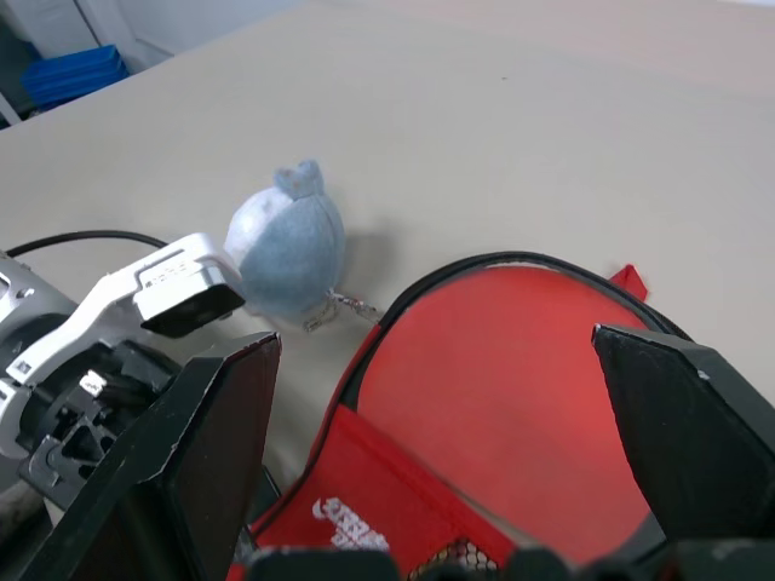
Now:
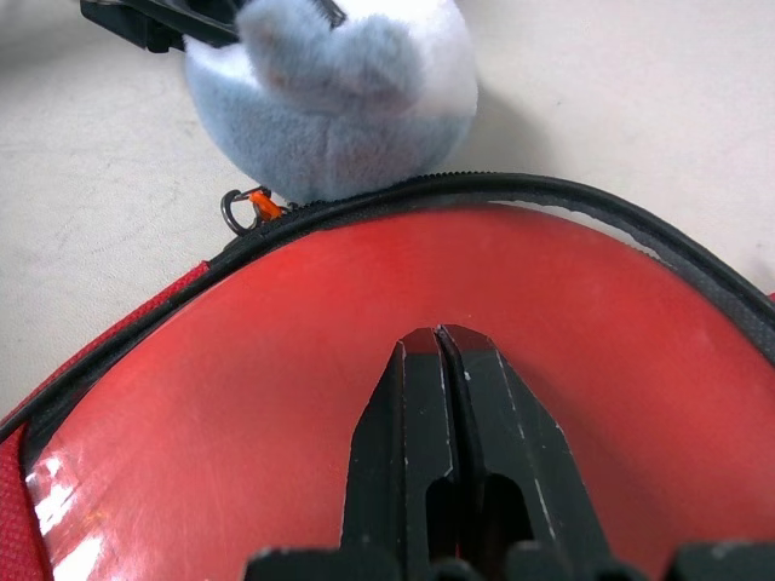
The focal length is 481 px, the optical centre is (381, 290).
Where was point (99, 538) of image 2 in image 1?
out of view
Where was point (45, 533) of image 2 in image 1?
out of view
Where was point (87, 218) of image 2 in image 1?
hidden
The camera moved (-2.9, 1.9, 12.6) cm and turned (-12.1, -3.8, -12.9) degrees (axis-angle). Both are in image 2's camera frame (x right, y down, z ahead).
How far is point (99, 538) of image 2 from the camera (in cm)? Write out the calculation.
In image 1: out of view, so can't triangulate
Depth by eye ≈ 9.2 cm
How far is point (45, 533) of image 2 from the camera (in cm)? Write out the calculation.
In image 1: out of view, so can't triangulate
Depth by eye ≈ 9.3 cm
